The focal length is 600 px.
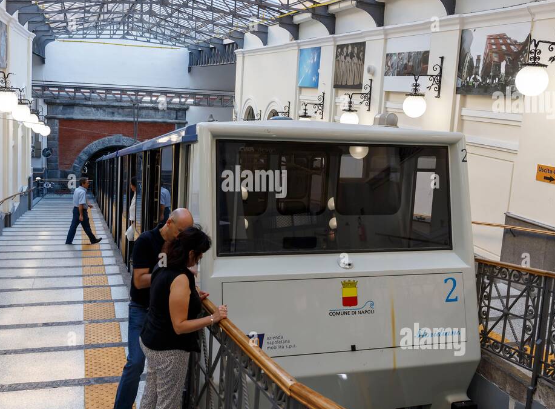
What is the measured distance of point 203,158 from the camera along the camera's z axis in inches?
169

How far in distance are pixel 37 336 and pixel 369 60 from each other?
35.6ft

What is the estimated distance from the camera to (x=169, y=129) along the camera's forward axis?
33334 mm

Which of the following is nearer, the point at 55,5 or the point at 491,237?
the point at 491,237

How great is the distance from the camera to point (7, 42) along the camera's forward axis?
15869 mm

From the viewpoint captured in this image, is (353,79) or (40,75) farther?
(40,75)

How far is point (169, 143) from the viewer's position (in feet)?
19.6

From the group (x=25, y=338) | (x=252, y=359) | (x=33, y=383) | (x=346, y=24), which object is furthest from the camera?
(x=346, y=24)

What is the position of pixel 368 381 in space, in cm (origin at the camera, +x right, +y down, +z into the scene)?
(68, 131, 451)

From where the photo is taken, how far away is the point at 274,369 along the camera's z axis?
291 centimetres

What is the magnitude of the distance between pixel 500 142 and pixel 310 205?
22.4 feet

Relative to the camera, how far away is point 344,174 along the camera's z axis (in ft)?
15.5

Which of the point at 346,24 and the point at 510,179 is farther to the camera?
the point at 346,24

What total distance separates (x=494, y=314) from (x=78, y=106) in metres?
27.8

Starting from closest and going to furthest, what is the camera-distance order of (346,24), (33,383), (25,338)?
(33,383) → (25,338) → (346,24)

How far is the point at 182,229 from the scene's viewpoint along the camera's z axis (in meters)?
3.84

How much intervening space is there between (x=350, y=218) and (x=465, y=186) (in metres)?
1.03

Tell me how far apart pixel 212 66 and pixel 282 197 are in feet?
106

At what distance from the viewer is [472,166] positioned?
1122cm

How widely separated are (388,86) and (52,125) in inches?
887

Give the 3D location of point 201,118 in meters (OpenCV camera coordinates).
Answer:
(-4.28, -4.82, 33.81)

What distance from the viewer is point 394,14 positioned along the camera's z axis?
14261mm

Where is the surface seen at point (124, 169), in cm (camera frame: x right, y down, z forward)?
(-318, -73, 1250)
